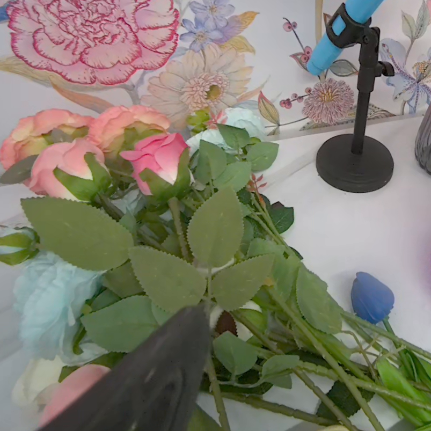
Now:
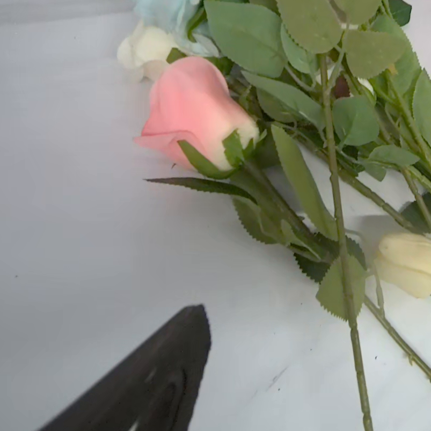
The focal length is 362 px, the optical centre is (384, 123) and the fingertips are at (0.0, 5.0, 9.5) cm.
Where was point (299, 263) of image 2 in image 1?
out of view
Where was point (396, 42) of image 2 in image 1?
[267, 259]
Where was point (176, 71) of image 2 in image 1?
[63, 388]
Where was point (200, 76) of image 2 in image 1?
[85, 382]
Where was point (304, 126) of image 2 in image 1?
[196, 377]
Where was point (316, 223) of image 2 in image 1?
out of view
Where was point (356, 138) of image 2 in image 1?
[242, 366]
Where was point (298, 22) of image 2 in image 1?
[166, 294]
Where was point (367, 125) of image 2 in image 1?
[244, 351]
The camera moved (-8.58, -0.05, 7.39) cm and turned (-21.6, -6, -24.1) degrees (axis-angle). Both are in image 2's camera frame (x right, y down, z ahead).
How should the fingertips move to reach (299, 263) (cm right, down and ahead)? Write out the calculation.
In image 1: out of view, so can't triangulate
Depth by eye: about 21.3 cm
Right of the camera: about -5.0 cm
Down from the camera: about 7.8 cm
From the fingertips = (right, down, depth) - fingertips = (-5.0, 7.8, 21.3) - (0.0, 5.0, 9.5) = (-5.0, 2.8, 11.8) cm
If I closed now, would that point be between the fingertips? no
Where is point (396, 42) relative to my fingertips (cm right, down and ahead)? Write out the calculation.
In image 1: (267, 259)
Lens distortion: small
Corrected for the turn = (267, 259) rotated by (21.6, 6, 24.1) degrees = (297, 72)
Disparity in x = 297 - 396 = -99 px
Pixels from centre = 297 - 384 = -87 px
Depth = (focal length * move right - pixels from centre * move ahead) / disparity = (362 * (-8.58) - (-87) * 7.39) / (-99) = (-3105.96 - (-642.93)) / (-99) = -2463.03 / (-99) = 24.9 cm
Right of the camera: about 0.8 cm
Down from the camera: about -5.2 cm
From the fingertips = (right, down, depth) - fingertips = (0.8, -5.2, 24.9) - (0.0, 5.0, 9.5) = (0.8, -10.2, 15.4) cm
If I closed now, would that point be between the fingertips? no
